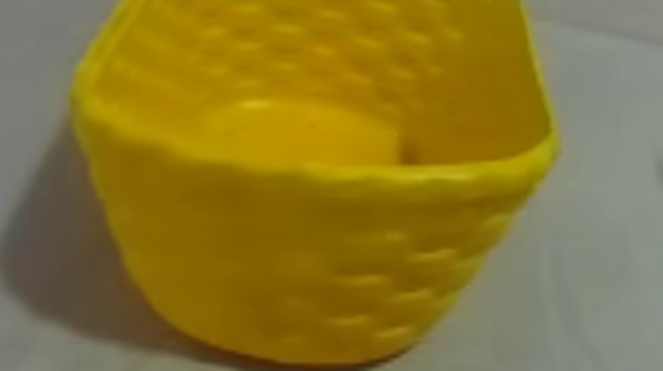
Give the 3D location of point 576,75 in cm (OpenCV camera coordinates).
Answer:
(18.0, -8.4, 61.2)

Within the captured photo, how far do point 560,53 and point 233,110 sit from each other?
27.4 cm

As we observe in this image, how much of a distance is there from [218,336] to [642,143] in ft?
1.107

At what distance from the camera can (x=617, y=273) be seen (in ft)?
1.430

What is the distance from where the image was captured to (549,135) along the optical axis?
1.043 ft

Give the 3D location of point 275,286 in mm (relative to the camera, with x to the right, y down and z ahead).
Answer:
(-21, 38, 320)

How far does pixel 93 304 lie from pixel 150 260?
0.212 ft

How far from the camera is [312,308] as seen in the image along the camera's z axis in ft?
1.077

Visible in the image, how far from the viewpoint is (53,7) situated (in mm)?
606

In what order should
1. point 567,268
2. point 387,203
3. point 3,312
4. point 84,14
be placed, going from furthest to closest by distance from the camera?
point 84,14
point 567,268
point 3,312
point 387,203

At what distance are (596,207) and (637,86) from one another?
0.174 meters

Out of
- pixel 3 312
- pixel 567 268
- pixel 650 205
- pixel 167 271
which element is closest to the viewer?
pixel 167 271

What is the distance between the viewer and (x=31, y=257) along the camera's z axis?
400 mm

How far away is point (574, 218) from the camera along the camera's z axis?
472mm

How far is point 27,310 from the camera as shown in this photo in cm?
37.3

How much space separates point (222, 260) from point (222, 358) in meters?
0.068

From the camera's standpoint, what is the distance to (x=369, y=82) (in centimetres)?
51.0

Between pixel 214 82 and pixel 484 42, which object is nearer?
pixel 484 42

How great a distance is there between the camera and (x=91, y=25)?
0.590m

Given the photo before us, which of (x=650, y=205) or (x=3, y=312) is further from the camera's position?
(x=650, y=205)

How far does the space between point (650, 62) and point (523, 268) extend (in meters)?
0.306

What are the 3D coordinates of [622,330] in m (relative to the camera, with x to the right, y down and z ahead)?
(0.144, 0.072, 0.400)

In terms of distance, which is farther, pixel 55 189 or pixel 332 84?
pixel 332 84
